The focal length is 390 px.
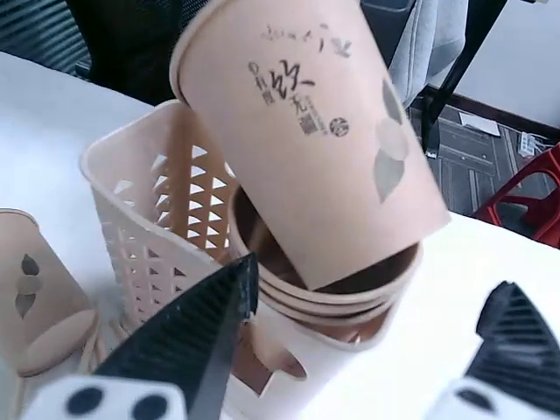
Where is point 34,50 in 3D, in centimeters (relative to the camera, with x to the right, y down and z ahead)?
(-51.9, -32.7, 80.6)

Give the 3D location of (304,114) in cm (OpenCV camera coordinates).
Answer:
(0.5, -2.9, 12.0)

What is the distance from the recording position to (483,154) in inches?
64.15

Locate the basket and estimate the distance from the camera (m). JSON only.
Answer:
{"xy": [167, 220], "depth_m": 0.256}

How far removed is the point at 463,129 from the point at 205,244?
5.586ft

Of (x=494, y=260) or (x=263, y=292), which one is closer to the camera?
(x=263, y=292)

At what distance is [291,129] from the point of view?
121 millimetres

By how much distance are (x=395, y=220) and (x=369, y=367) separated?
0.207m

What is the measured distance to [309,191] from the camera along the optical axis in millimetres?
124

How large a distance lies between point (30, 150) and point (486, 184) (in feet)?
4.983

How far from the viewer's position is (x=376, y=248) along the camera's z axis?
12.3cm

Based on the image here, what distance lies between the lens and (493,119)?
1.796m

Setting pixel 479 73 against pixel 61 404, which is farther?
pixel 479 73

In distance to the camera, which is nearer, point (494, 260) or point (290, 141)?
point (290, 141)

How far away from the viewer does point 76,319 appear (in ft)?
0.802

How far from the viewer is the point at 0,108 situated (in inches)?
16.13

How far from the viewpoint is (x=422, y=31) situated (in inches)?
21.77

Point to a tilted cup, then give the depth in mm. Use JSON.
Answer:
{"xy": [306, 131], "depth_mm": 120}

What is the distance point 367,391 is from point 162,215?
18.9 cm
